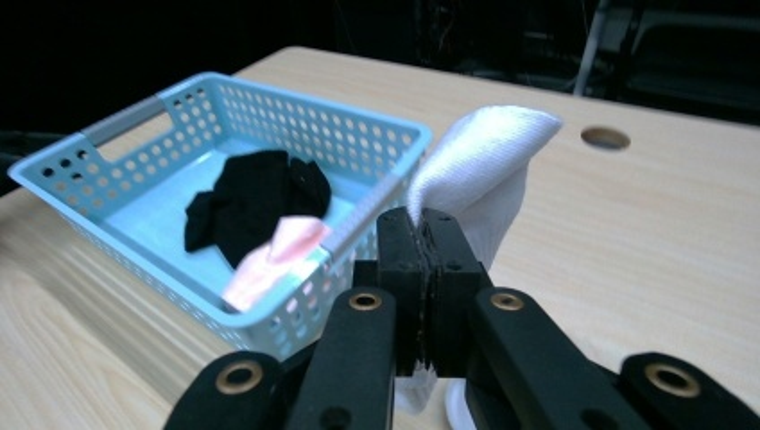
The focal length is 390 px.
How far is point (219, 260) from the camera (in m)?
0.34
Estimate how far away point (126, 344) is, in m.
0.29
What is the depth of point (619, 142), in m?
0.43
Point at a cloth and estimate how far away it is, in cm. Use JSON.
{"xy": [269, 187], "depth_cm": 36.9}
